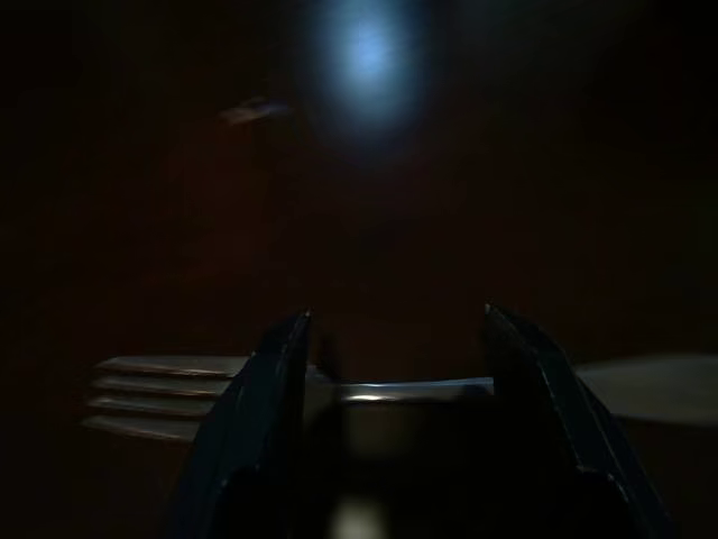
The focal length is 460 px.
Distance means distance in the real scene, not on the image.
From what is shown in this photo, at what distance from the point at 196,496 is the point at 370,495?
53mm

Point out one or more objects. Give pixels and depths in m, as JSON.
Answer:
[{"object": "fork", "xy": [169, 398], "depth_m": 0.121}]

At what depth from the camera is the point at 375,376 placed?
12.2 centimetres

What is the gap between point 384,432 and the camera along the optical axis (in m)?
0.107

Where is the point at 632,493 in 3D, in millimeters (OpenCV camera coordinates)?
(35, 29, 59)

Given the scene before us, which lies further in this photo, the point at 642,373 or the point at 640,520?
the point at 642,373

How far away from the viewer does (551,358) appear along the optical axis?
0.079m

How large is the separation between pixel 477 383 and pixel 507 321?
26 mm

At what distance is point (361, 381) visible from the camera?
4.78 inches

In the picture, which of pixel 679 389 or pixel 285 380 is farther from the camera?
pixel 679 389

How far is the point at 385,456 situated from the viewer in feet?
0.345

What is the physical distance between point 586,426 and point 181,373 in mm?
100

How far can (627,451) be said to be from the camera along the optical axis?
0.065 metres

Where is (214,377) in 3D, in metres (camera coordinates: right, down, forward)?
(-0.040, 0.029, 0.122)

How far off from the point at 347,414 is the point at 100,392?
7.0 cm

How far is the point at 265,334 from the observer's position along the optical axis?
0.302 ft

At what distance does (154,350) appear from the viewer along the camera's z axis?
5.07 inches
